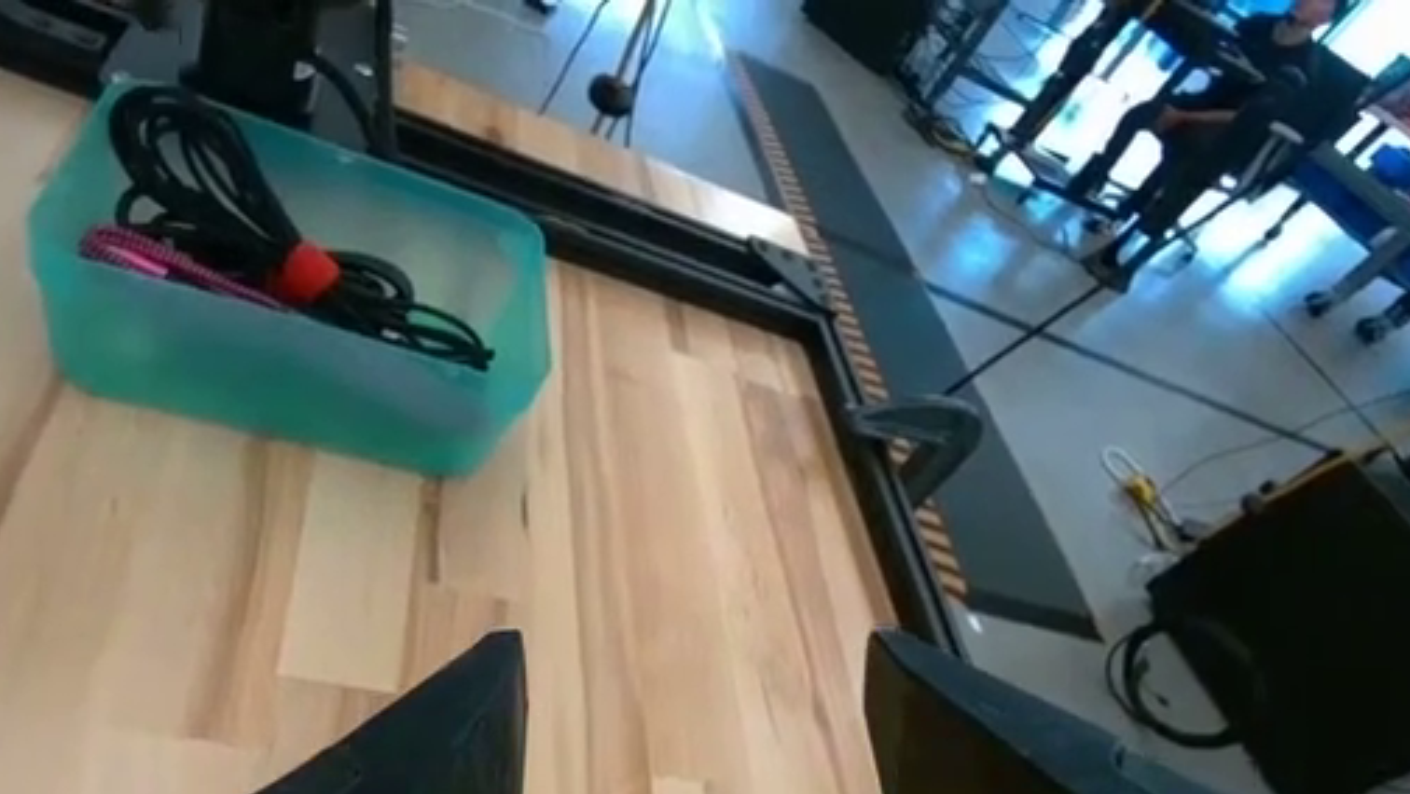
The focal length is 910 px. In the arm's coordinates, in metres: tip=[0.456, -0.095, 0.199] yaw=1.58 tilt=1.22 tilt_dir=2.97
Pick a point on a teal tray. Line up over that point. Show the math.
Teal tray: pixel (297, 336)
Where the gripper would land: below the image
Error right in the image ≈ -0.079 m
Error up in the image ≈ 0.214 m
Image right, in the arm's axes = (cos(yaw), sin(yaw)) = (cos(1.58), sin(1.58)) = (-0.009, 1.000)
Image up, in the arm's axes = (-sin(yaw), cos(yaw)) = (-1.000, -0.009)
Move = error right · image right + error up · image up = -0.079 · (-0.009, 1.000) + 0.214 · (-1.000, -0.009) = (-0.213, -0.081) m
New position = tip + move = (0.456, -0.095) + (-0.213, -0.081) = (0.243, -0.176) m
Length of the move = √((-0.213)² + (-0.081)²) = 0.228 m
Already lined up (within 0.02 m)? 0.228 ≥ 0.02, so no
